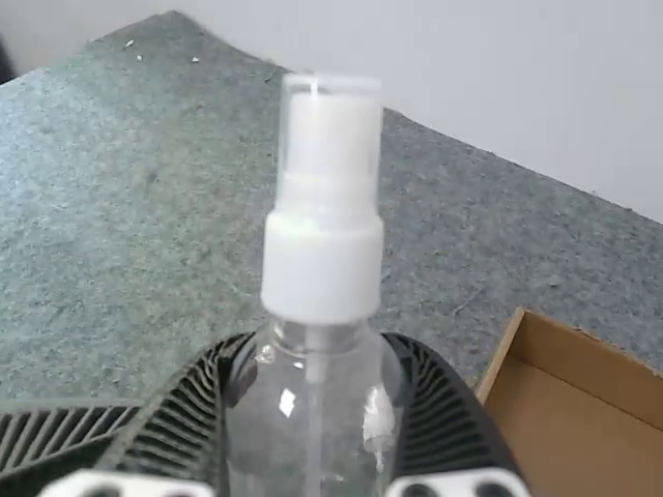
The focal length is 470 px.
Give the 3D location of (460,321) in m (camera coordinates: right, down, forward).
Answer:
(0.094, 0.053, 0.333)

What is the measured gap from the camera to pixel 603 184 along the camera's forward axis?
389 mm

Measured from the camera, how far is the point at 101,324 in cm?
34.7

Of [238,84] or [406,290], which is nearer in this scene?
[406,290]

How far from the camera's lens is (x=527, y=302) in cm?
33.9

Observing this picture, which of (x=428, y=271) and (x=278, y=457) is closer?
(x=278, y=457)

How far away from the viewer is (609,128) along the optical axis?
367 mm

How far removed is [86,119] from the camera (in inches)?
19.57

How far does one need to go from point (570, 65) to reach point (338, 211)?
1.149ft

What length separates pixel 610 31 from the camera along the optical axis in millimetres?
329

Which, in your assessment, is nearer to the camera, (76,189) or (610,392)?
(610,392)

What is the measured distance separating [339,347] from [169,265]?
30.5 cm

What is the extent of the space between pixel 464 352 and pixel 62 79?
1.736ft

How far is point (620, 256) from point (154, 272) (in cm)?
36.0

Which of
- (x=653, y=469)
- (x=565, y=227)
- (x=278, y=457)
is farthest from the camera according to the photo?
(x=565, y=227)

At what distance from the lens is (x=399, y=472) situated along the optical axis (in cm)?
8.4

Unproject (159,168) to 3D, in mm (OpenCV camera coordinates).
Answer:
(-160, -74, 446)

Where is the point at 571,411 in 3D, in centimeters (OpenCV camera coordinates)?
(14.7, 10.0, 28.5)

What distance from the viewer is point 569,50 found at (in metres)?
0.353

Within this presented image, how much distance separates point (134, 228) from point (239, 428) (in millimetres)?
338

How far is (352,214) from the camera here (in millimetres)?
92

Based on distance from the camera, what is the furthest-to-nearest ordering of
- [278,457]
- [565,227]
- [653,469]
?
[565,227]
[653,469]
[278,457]

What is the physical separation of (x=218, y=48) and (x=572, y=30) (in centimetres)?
38.9
